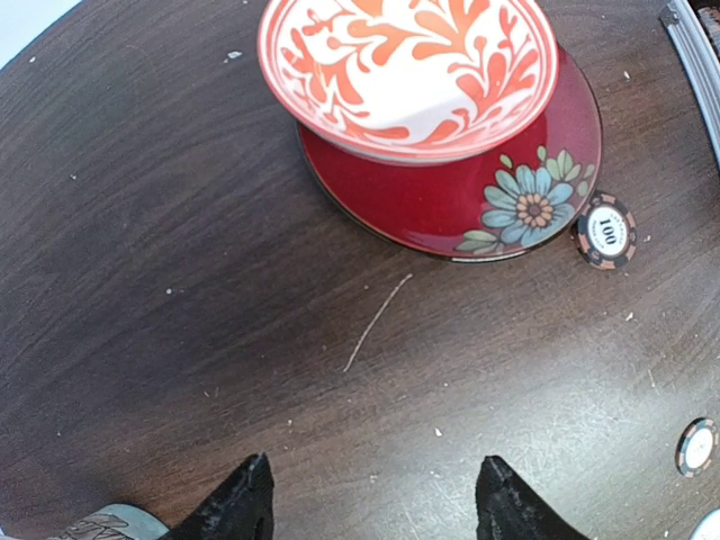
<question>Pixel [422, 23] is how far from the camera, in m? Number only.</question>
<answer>0.155</answer>
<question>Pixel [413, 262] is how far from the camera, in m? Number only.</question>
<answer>0.178</answer>
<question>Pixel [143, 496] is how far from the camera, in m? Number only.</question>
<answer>0.169</answer>
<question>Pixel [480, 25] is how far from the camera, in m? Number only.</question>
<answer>0.143</answer>
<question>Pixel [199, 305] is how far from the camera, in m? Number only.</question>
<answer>0.178</answer>
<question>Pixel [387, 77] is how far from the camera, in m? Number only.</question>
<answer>0.162</answer>
